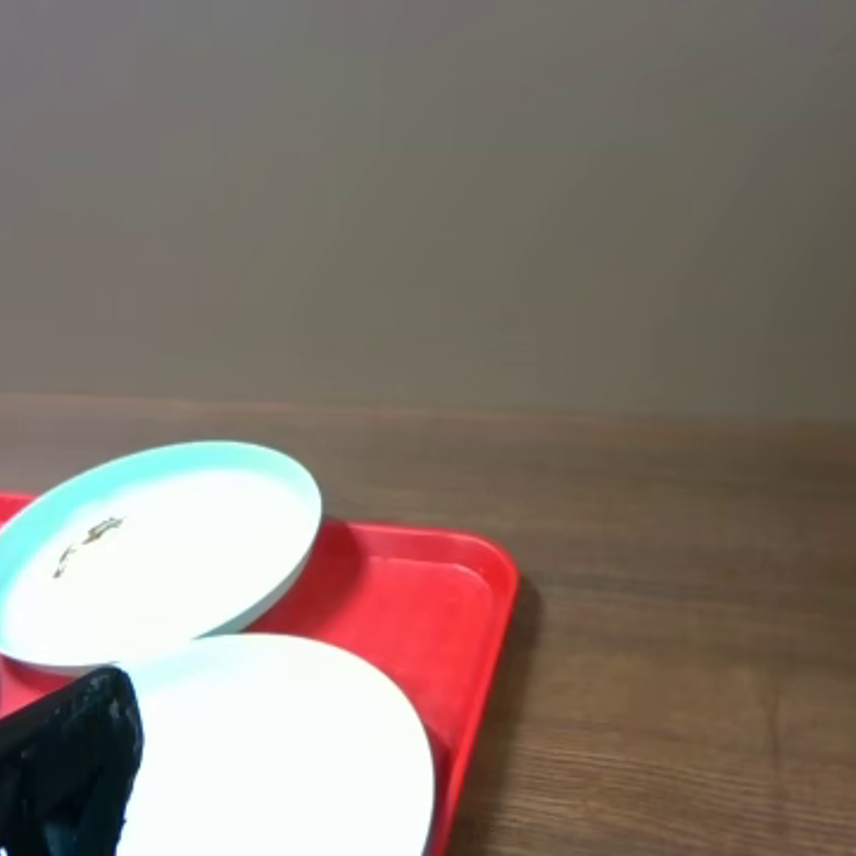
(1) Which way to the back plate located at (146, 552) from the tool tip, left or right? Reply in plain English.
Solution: Relative to my fingers, the back plate located at (146, 552) is on my left.
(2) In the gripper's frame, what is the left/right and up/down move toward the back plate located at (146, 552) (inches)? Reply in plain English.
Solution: In gripper coordinates, pointing the fingers straight at the back plate located at (146, 552) calls for a shift of 8.3 in to the left and 7.0 in down.
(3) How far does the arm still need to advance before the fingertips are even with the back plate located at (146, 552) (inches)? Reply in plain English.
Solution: The remaining forward travel before the fingers are even with the back plate located at (146, 552) is 11.7 in.
